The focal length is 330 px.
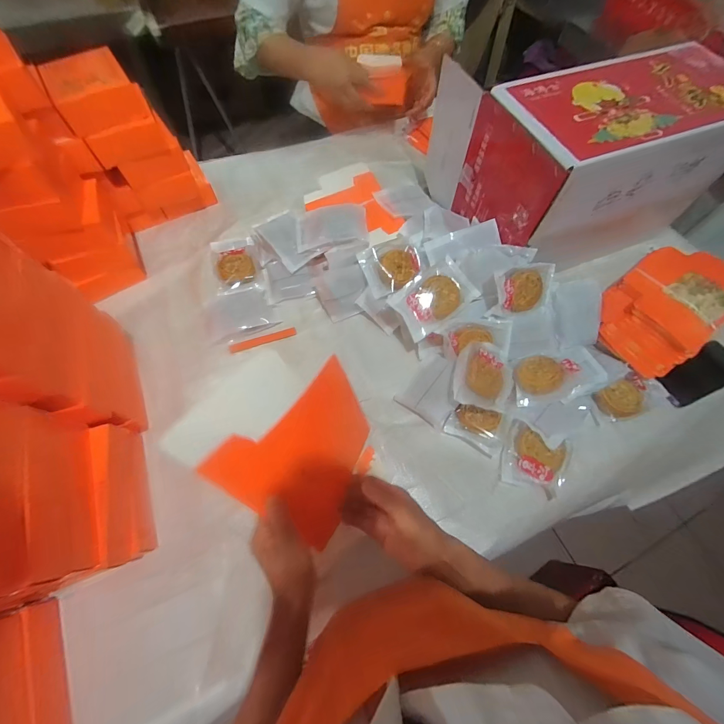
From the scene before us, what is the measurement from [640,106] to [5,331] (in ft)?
2.816

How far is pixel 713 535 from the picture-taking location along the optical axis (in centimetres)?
121.9

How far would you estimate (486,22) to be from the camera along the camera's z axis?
170.9 cm

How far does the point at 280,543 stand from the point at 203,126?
193.2cm

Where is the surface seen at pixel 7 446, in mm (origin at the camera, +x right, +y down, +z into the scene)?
(-328, 79, 309)

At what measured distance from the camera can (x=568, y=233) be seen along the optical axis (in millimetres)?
569

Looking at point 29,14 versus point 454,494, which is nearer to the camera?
point 454,494

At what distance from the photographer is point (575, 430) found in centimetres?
52.7

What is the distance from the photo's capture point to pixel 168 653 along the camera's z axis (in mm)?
422

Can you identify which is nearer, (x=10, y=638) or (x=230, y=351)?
(x=10, y=638)

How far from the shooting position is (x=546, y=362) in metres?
0.548

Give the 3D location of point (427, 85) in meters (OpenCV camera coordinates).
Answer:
(0.155, -0.655, 0.790)

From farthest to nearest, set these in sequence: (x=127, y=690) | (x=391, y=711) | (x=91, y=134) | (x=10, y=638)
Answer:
(x=91, y=134), (x=127, y=690), (x=10, y=638), (x=391, y=711)

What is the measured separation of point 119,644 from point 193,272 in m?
0.583

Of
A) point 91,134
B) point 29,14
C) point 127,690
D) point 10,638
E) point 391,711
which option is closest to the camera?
point 391,711

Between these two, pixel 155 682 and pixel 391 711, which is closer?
pixel 391 711

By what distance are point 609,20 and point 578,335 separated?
4.265 feet

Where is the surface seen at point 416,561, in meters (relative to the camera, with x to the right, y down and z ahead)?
(0.061, 0.223, 0.372)

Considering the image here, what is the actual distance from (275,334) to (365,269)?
0.199m

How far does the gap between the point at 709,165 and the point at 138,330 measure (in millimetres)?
995

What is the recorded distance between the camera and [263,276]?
655 mm

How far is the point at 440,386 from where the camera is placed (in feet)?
1.800

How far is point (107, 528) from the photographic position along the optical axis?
1.293 feet
